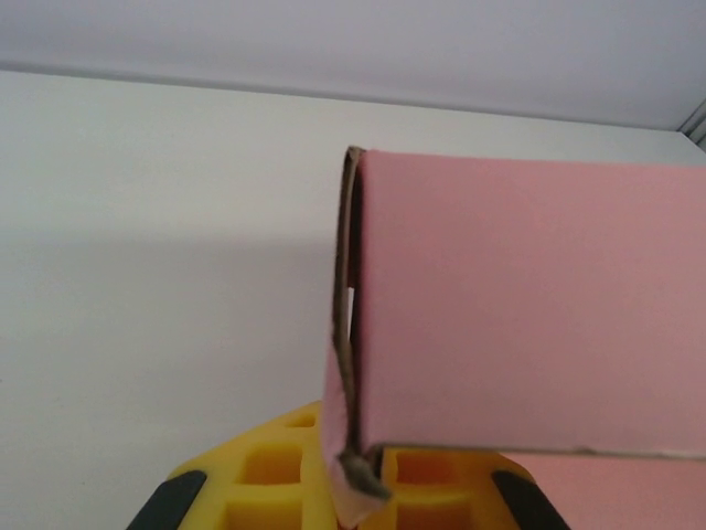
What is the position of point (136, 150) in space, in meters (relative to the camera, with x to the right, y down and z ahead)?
(-0.172, -0.092, 0.347)

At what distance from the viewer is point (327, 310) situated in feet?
0.960

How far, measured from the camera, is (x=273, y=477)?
0.239 ft

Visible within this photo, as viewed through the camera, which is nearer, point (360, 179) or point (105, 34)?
point (360, 179)

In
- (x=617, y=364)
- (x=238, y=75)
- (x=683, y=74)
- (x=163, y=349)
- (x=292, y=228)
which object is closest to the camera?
(x=617, y=364)

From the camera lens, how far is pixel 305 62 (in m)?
0.477

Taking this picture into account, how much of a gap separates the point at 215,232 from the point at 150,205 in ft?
0.171

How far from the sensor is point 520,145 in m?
0.500

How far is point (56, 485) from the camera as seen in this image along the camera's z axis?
0.197 meters

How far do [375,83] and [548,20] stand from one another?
21.4cm

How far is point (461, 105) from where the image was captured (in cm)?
54.3

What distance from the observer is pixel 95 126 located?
353 mm

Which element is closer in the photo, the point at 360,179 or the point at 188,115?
the point at 360,179

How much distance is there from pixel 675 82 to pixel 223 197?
2.189 feet

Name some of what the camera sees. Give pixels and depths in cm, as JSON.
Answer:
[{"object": "paper box", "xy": [519, 298], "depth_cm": 5.3}]

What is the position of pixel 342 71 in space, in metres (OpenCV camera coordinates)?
(-0.008, -0.222, 0.495)

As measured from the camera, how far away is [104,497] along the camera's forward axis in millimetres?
198

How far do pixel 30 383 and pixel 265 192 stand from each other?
20.2 cm
